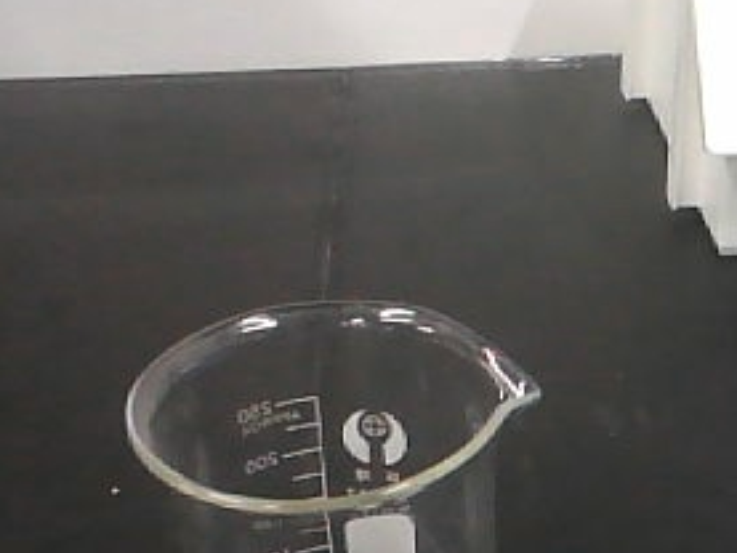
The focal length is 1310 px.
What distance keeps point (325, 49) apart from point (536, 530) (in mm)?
446

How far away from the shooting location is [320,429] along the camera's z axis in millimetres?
297

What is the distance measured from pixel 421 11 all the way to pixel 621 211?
23.9cm

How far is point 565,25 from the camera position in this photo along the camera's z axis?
2.457ft

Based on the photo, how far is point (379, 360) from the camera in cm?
29.3

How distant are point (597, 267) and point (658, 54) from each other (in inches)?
5.77

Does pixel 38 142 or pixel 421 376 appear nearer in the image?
pixel 421 376

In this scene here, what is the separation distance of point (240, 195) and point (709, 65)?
0.721 feet

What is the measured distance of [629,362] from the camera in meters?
0.450

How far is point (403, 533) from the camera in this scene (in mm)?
247

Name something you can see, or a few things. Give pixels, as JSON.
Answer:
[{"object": "graduated glass beaker", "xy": [333, 471]}]

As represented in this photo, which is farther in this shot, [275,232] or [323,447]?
[275,232]

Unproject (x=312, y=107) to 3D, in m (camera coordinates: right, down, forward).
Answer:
(-0.028, -0.087, 0.690)

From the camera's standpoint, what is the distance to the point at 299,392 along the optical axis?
0.965 ft

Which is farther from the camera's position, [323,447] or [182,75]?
[182,75]

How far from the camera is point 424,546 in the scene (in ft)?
0.825

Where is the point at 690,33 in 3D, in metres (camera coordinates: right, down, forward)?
(0.123, -0.093, 0.499)

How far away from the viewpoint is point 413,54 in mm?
761
